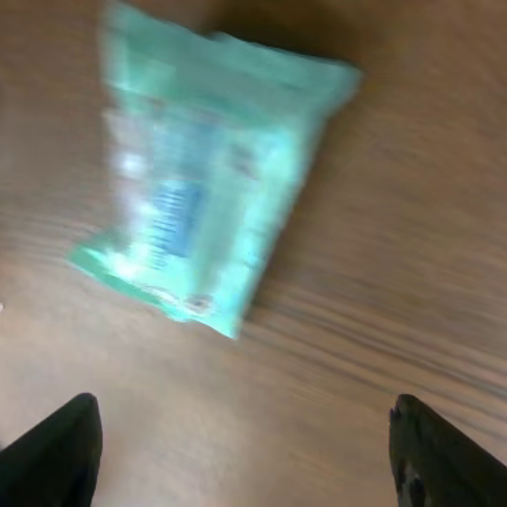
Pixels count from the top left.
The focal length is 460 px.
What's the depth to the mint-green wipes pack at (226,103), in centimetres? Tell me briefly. About 13.7 cm.
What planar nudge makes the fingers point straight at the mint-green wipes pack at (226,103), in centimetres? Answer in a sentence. Jog 0.4 cm left and 5.5 cm up.
